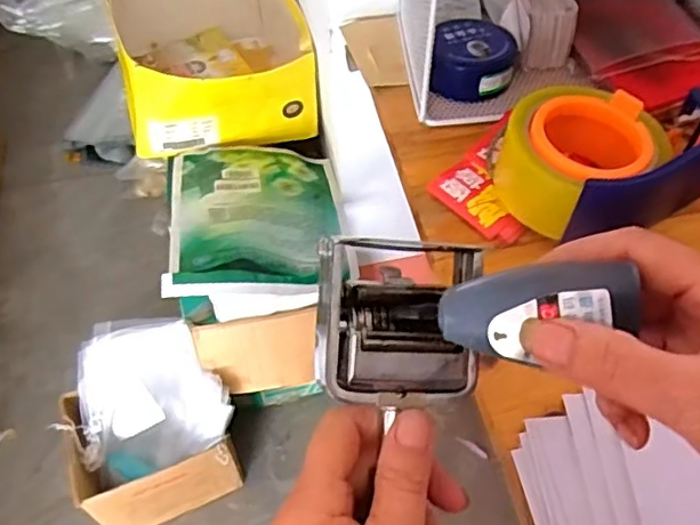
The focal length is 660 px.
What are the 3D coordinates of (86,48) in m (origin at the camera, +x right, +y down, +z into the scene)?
(-0.583, -0.474, 1.474)

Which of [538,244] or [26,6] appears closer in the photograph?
[538,244]

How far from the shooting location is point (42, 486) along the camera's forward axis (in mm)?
875

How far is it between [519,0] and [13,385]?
845mm

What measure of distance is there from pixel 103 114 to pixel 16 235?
308 millimetres

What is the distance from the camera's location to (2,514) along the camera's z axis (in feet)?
2.794

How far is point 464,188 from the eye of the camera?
1.430ft

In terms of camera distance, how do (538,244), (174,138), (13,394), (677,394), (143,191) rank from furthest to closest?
(143,191)
(13,394)
(174,138)
(538,244)
(677,394)

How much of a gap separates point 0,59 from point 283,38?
856 mm

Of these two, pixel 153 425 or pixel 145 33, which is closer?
pixel 153 425

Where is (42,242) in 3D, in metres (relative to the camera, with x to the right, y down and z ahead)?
(-0.526, -0.034, 1.144)

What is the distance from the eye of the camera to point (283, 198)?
28.41 inches

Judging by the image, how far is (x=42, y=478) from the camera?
0.881 m

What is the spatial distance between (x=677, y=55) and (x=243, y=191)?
0.435m

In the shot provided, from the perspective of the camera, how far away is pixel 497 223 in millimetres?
420

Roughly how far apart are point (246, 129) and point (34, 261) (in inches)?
20.98

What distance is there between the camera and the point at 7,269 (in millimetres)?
1092

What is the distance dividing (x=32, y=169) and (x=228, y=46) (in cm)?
53.5

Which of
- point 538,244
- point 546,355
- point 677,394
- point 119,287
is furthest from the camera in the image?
point 119,287

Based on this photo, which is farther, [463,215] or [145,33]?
[145,33]

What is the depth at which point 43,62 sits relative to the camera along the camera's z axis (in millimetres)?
1528

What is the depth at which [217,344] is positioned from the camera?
30.12 inches

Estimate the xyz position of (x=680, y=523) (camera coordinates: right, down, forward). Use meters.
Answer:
(0.153, 0.121, 0.302)
